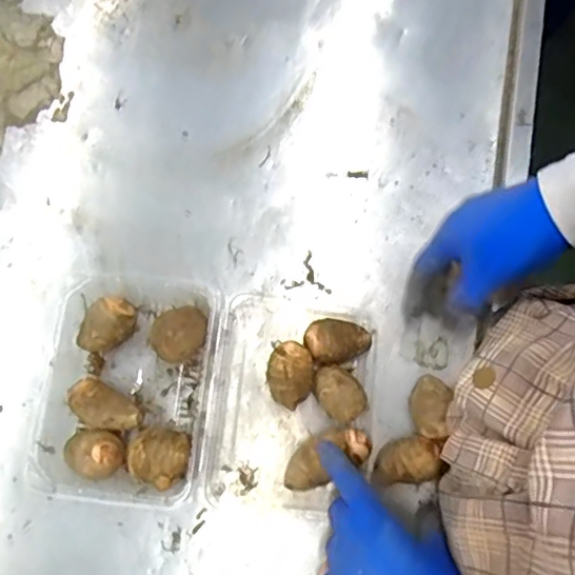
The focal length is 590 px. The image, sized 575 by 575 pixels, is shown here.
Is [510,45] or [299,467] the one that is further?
[510,45]

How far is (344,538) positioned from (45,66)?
0.498 m

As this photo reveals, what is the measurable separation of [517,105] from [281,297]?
0.280 metres

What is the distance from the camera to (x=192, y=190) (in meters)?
0.546

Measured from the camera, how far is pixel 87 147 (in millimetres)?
557

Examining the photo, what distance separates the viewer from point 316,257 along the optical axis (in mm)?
529

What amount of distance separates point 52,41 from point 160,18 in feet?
0.350

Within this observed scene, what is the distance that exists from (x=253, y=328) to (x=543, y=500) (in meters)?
0.308

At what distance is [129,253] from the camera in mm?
535

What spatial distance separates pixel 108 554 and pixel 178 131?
1.230ft

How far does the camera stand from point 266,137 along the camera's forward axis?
55.5cm

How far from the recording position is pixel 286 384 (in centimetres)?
46.2

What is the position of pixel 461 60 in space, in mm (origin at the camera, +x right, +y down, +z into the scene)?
(169, -220, 573)

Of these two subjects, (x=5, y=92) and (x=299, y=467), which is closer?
(x=299, y=467)

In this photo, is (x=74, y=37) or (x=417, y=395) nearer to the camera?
(x=417, y=395)

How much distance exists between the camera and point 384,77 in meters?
0.569

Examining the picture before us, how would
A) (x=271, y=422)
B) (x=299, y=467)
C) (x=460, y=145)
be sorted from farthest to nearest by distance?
1. (x=460, y=145)
2. (x=271, y=422)
3. (x=299, y=467)

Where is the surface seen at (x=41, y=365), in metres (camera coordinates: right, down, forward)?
(-0.214, 0.068, 0.515)

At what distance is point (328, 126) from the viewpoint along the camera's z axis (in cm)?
55.8

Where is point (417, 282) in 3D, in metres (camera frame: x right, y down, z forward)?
(0.104, -0.004, 0.471)

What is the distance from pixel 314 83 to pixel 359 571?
422 mm

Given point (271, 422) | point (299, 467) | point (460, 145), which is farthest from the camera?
point (460, 145)

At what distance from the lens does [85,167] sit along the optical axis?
1.817 ft
